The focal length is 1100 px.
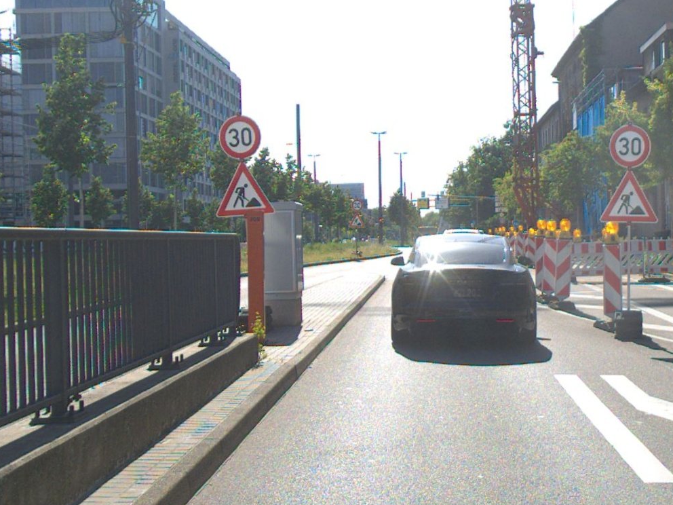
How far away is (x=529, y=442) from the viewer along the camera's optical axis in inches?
315

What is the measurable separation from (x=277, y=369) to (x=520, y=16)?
5371 cm

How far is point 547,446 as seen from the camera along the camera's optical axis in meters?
7.81

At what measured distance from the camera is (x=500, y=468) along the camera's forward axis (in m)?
7.13

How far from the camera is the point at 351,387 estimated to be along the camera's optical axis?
10789mm

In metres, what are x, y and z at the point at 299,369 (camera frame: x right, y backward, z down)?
(-0.37, -11.42, 1.15)

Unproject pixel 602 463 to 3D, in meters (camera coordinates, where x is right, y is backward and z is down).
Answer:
(1.78, -7.25, 1.36)

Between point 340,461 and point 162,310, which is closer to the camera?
point 340,461

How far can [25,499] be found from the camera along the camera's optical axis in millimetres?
5030

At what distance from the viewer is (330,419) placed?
29.7 ft

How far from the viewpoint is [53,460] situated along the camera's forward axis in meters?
5.41

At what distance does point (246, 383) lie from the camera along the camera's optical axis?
1002 centimetres

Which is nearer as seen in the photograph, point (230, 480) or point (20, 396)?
point (20, 396)

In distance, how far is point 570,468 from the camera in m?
7.19

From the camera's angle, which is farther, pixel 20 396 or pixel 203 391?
pixel 203 391

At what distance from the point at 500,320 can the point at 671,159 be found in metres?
21.5

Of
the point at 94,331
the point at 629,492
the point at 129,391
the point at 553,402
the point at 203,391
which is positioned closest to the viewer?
the point at 629,492

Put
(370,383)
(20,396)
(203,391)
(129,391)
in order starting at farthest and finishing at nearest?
1. (370,383)
2. (203,391)
3. (129,391)
4. (20,396)

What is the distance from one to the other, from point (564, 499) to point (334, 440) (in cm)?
220

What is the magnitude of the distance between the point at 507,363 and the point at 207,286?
159 inches

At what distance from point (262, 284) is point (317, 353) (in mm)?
1402

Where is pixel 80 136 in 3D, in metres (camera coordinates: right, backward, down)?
(-6.54, -29.12, -2.85)

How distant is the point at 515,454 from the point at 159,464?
243 cm
